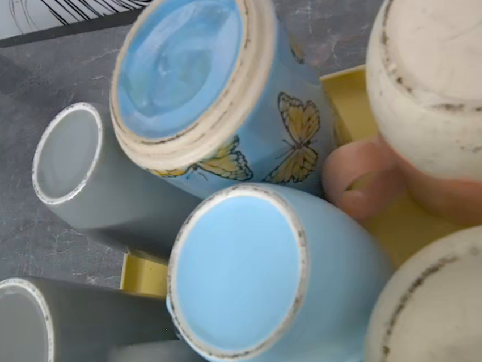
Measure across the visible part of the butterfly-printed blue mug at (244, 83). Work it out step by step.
Real span ≈ 9.1 cm
Edges: (110, 89), (319, 80)
Span in the image = √((319 - 110)² + (89 - 80)²) = 209 px
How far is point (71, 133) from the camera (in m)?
0.20
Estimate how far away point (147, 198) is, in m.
0.20
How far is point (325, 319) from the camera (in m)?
0.12
